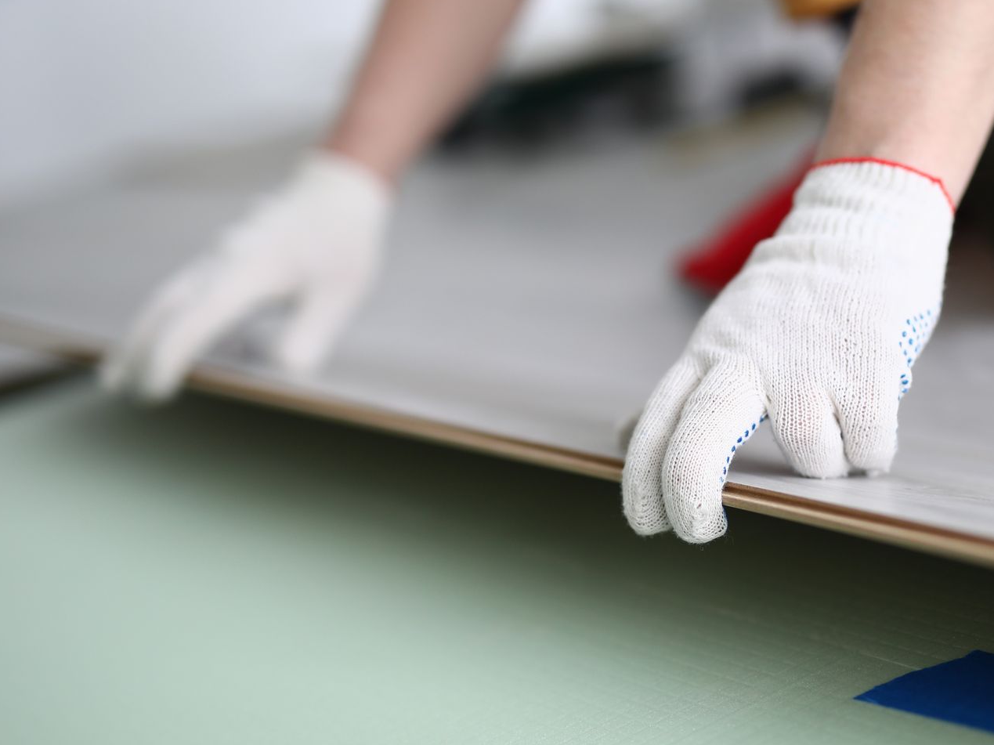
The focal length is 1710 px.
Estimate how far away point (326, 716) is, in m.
0.65
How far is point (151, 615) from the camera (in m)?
0.75
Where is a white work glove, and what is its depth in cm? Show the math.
Position in the image: (800, 348)
Edges: (644, 535), (935, 180)
Size in pixels = sqrt((935 - 644)^2 + (535 - 180)^2) = 459 px
Physical size: about 17.0 cm
Distance = focal length * physical size / size in pixels = 1710 * 17.0 / 459 = 63.3 cm
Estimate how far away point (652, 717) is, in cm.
62.9
